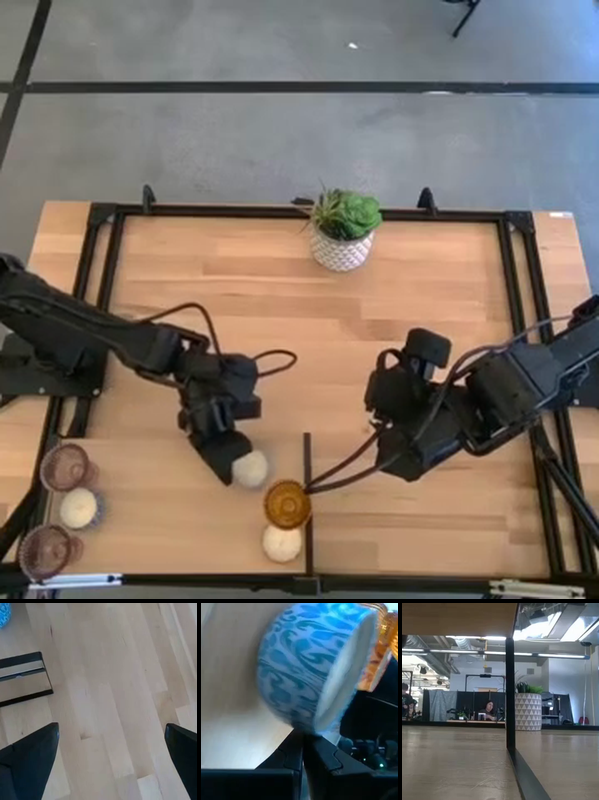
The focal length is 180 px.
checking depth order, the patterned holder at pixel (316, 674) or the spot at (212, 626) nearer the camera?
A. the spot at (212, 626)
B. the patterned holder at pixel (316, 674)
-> B
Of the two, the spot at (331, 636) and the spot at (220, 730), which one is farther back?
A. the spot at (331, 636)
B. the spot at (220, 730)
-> B
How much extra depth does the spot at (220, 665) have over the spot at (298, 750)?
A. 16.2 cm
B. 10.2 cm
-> A
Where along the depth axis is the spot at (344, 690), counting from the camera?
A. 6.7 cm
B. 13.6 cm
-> B
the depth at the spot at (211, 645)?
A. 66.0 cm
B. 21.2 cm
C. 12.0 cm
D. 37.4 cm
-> B
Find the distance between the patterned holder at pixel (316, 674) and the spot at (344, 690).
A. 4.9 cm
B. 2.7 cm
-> A
